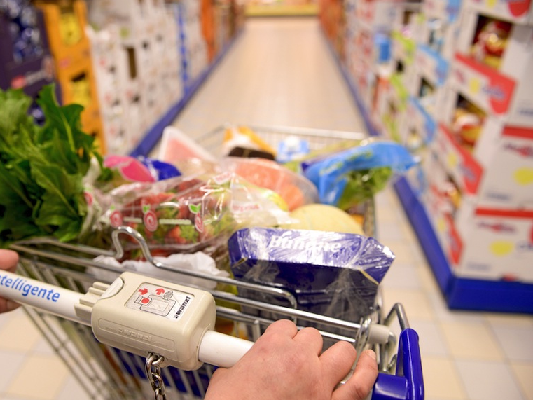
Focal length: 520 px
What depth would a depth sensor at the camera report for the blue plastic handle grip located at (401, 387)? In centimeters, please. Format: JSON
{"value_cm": 48.8}

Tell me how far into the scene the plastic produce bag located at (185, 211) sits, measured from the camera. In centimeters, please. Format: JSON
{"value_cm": 69.0}

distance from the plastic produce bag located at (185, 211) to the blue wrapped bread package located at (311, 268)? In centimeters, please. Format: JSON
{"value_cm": 18.5}

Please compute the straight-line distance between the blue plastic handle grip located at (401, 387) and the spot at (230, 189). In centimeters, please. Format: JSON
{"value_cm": 33.3}

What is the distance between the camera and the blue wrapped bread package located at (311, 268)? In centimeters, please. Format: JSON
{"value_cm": 60.6}

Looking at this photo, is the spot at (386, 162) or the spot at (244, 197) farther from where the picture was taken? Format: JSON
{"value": "spot at (386, 162)"}

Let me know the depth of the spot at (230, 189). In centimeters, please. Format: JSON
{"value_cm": 70.7}

